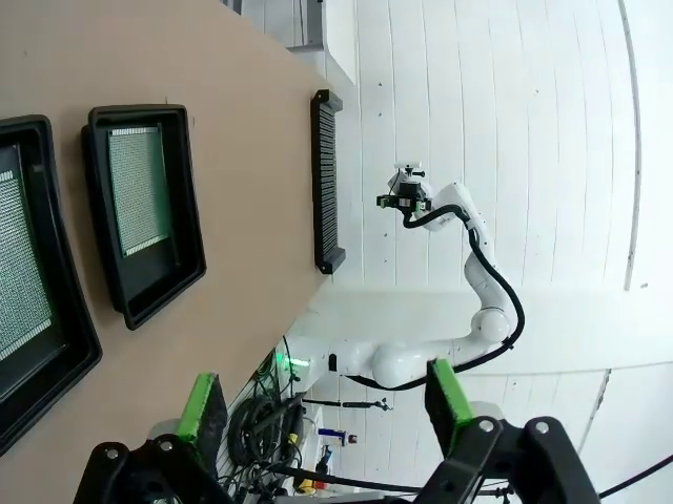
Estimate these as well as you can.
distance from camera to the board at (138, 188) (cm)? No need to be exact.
33 centimetres
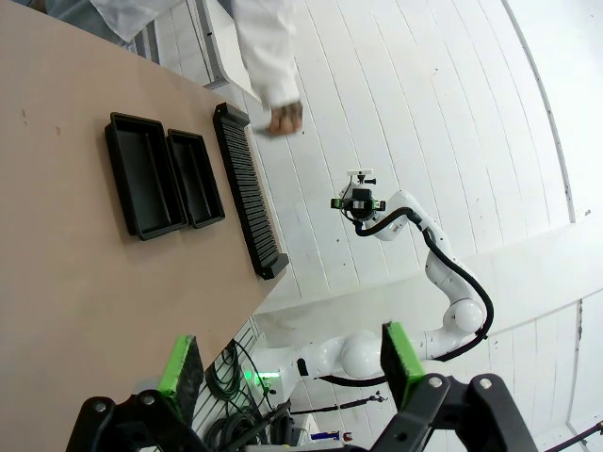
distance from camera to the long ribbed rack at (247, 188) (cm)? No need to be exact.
92 centimetres
